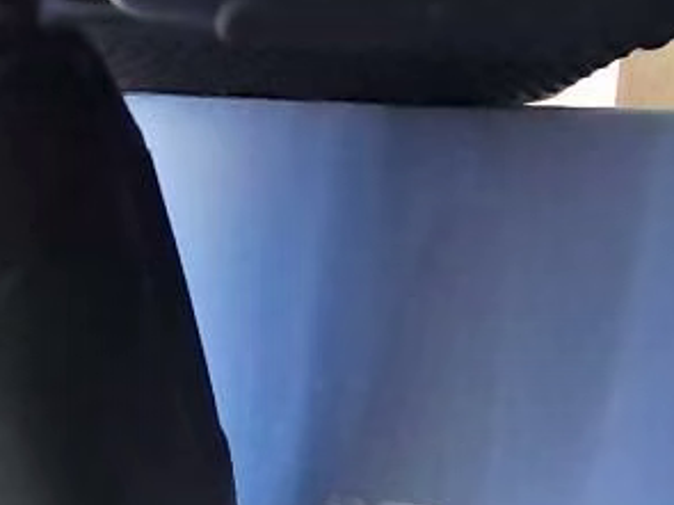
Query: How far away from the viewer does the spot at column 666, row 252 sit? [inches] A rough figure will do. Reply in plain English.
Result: From where the picture was taken, the spot at column 666, row 252 is about 4in away.
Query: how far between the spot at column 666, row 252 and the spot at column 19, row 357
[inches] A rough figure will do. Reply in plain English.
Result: The actual distance between the spot at column 666, row 252 and the spot at column 19, row 357 is close to 3in.
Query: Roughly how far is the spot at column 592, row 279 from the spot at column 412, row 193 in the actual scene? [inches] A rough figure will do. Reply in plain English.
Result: The estimated distance from the spot at column 412, row 193 to the spot at column 592, row 279 is 1in.
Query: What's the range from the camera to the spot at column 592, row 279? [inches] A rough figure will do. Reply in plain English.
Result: Measured from the camera, the spot at column 592, row 279 is 4in away.
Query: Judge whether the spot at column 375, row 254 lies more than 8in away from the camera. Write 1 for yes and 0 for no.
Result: 0
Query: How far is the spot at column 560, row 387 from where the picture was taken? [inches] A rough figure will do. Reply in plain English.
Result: In this image, the depth of the spot at column 560, row 387 is roughly 4in.
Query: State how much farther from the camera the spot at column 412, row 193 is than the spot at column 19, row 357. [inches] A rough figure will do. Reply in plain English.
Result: The distance from the camera to the spot at column 412, row 193 exceeds that to the spot at column 19, row 357 by 2in.
